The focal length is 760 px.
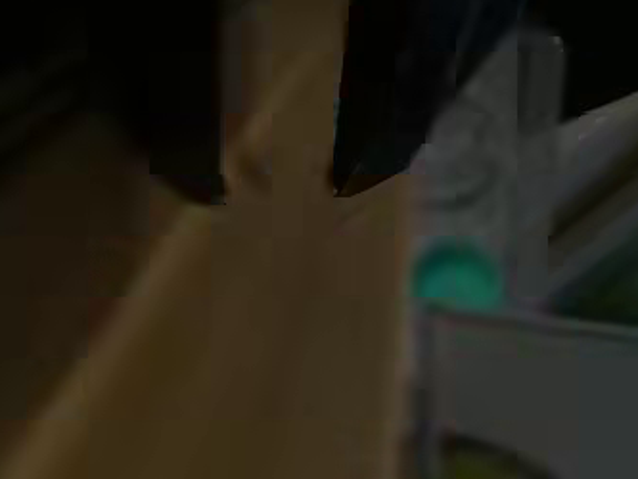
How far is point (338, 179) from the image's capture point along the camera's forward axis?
0.329 feet

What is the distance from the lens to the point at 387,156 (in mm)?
95

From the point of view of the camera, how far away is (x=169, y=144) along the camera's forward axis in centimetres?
8.5

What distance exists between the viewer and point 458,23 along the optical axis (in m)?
0.07
